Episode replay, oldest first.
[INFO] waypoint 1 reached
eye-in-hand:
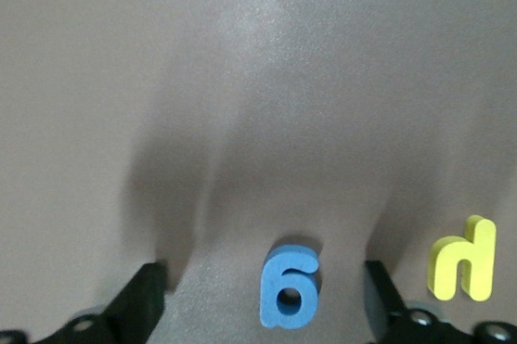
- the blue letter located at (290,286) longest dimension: 34 mm
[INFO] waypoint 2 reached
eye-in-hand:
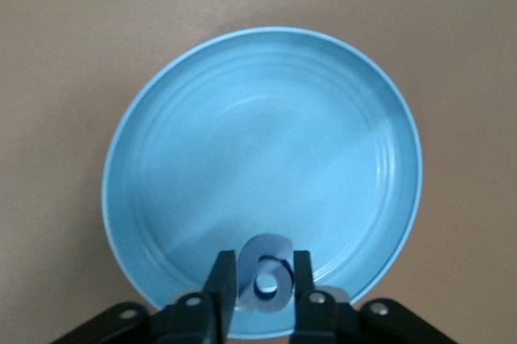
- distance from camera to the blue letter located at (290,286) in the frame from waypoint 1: 142 mm
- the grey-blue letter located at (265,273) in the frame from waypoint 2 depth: 144 mm
